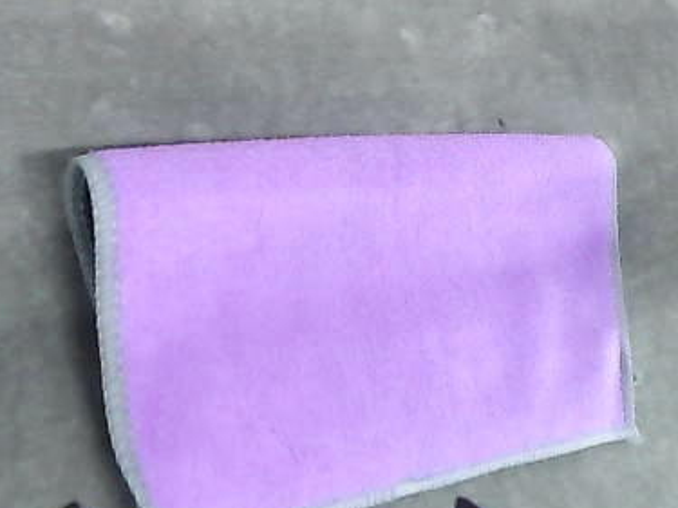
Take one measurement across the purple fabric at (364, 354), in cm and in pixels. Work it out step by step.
Actual span ≈ 12.8 cm
Opposite edges: (349, 138), (375, 499)
Apparent span = sqrt((375 - 349)^2 + (499 - 138)^2) = 362 px
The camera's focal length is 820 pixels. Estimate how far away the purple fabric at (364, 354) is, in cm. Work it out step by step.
Depth = focal length * actual span / apparent span = 820 * 12.8 / 362 = 29.0 cm
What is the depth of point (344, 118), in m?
0.320
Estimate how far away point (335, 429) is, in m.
0.281
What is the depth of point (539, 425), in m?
0.332
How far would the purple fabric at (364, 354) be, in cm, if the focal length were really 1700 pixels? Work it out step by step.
Depth = focal length * actual span / apparent span = 1700 * 12.8 / 362 = 60.1 cm
